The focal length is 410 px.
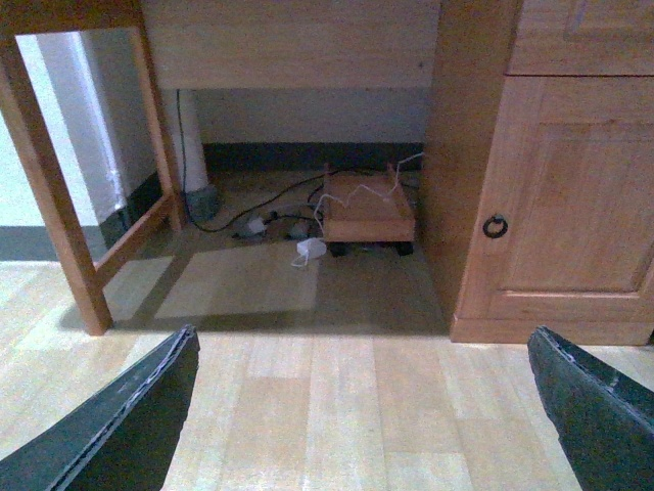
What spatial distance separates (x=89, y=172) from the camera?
3.431 ft

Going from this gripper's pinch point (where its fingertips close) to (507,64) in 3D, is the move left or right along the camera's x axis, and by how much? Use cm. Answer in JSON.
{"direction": "right", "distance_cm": 25.8}

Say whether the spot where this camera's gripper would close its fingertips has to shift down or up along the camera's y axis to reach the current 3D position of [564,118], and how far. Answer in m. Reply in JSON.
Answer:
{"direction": "up", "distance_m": 0.227}

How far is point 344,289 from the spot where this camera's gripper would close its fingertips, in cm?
90.9

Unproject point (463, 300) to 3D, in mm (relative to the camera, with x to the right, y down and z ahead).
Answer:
(270, 99, 806)

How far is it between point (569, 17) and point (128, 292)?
1.04 m

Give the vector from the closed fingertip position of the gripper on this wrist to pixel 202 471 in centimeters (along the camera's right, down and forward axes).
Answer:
(-19.9, 31.7, 52.0)

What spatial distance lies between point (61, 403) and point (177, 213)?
614mm

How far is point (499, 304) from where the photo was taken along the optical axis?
0.81 meters

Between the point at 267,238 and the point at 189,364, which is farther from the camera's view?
the point at 267,238

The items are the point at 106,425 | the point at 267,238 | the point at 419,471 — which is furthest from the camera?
the point at 267,238

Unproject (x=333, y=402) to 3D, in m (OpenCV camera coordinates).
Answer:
(0.011, 0.273, 0.728)

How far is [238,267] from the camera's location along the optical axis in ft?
3.59

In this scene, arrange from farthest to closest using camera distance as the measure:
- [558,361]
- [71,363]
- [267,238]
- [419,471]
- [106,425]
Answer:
[267,238]
[71,363]
[419,471]
[558,361]
[106,425]

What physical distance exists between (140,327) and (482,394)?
2.376ft

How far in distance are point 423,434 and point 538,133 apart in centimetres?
52.0

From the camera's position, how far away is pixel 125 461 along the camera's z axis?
71 mm

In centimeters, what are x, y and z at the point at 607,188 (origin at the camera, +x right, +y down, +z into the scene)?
(47.3, -10.4, 68.0)

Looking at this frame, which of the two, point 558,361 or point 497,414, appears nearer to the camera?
point 558,361

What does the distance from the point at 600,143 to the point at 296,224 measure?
818 millimetres

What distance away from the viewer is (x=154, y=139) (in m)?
1.07

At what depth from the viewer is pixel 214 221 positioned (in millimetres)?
1316

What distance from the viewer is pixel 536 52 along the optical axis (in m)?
0.58

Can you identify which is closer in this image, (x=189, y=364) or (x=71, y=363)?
(x=189, y=364)

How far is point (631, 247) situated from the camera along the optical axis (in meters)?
0.73

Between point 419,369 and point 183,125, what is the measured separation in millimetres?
921

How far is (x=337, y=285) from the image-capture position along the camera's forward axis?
1.02 m
